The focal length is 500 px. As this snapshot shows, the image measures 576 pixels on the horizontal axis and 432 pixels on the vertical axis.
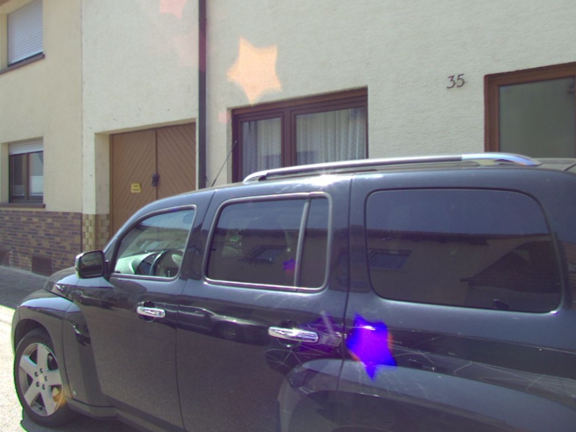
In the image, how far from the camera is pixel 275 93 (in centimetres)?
570

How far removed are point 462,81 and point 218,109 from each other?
9.96 feet

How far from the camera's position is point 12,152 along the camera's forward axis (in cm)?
1007

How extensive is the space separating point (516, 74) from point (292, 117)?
93.9 inches

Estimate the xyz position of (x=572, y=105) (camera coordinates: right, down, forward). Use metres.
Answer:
(2.31, -0.88, 4.21)

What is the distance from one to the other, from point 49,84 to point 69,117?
93 cm

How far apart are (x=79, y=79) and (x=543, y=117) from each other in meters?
7.07

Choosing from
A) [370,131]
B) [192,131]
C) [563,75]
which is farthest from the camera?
[192,131]

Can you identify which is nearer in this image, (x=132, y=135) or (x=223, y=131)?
(x=223, y=131)

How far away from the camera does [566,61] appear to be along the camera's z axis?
13.3 ft

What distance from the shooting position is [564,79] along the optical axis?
412cm

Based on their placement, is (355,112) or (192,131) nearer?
(355,112)

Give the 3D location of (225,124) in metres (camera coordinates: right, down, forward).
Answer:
(-0.78, -1.11, 6.16)

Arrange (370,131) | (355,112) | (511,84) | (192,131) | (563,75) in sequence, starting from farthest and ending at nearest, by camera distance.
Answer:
(192,131) > (355,112) > (370,131) > (511,84) > (563,75)

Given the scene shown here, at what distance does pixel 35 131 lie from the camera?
30.2 feet

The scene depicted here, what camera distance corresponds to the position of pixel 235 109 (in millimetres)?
6214

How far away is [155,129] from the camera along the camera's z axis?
741cm

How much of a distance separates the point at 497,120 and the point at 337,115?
186cm

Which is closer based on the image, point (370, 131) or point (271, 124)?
point (370, 131)

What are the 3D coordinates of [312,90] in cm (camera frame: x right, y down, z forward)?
(25, -133, 539)

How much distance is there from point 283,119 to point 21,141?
269 inches

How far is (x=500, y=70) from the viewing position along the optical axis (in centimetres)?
434

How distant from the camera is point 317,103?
5503mm
